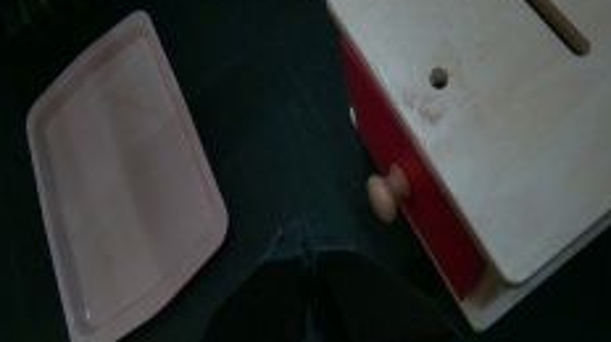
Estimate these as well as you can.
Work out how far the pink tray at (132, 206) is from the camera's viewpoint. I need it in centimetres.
Roughly 33.9 cm from the viewpoint.

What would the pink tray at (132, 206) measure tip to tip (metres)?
0.212 m.

